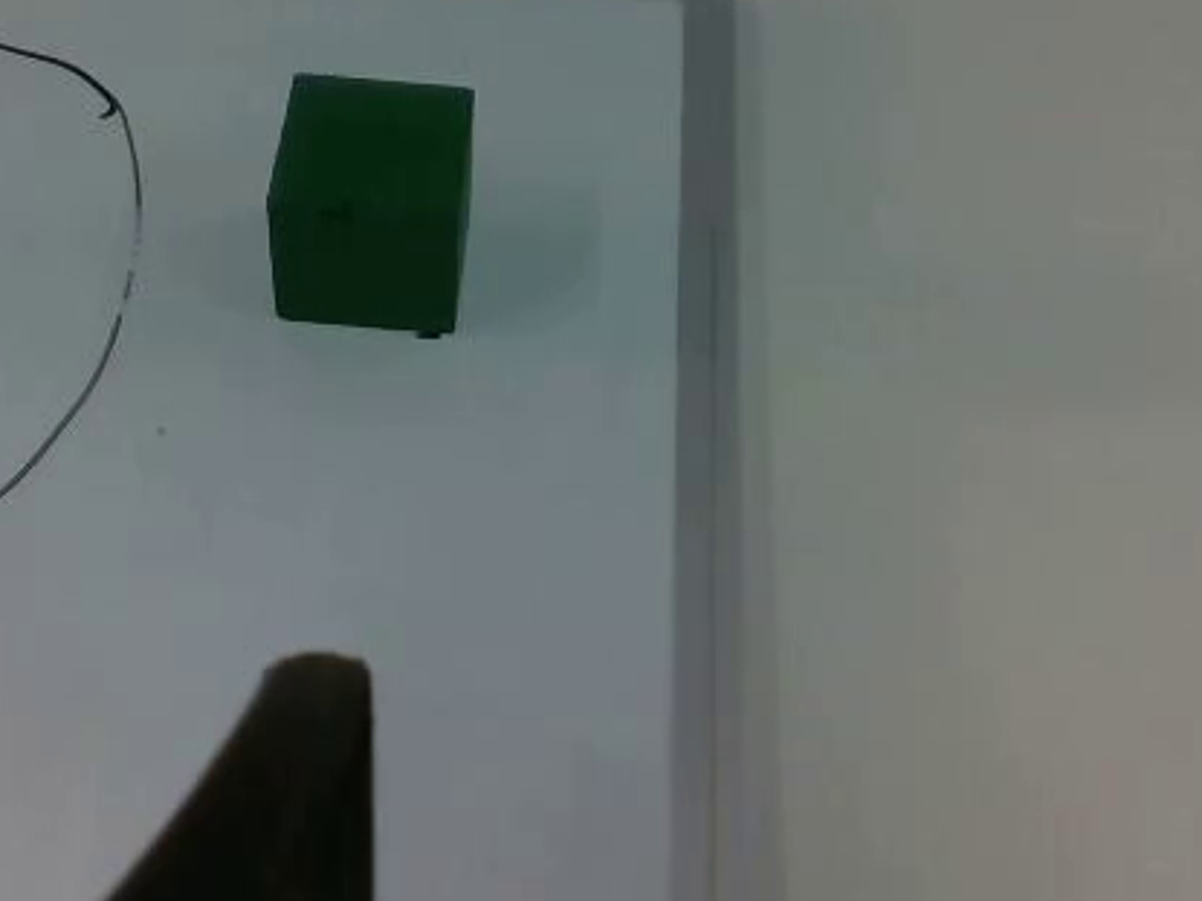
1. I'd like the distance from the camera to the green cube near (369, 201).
roughly 17.6in
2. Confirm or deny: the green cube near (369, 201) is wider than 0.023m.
yep
